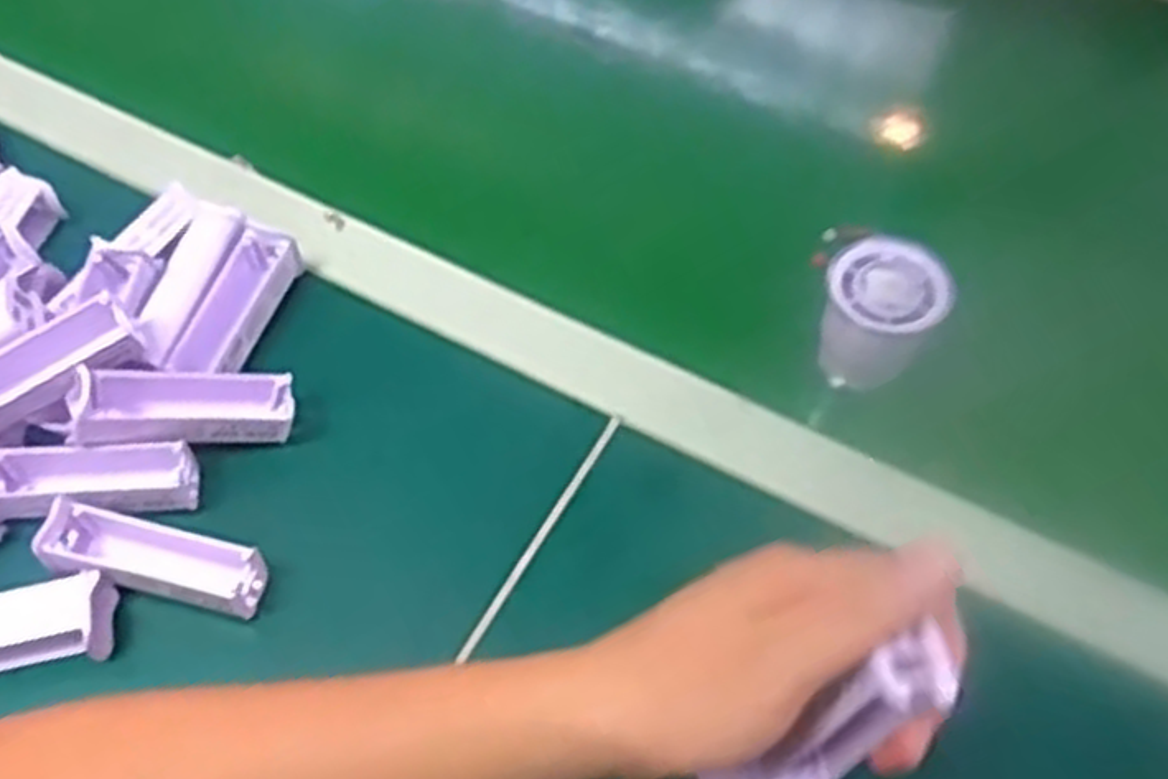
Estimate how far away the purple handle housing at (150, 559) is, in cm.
52.2
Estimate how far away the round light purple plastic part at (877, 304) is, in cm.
56.5
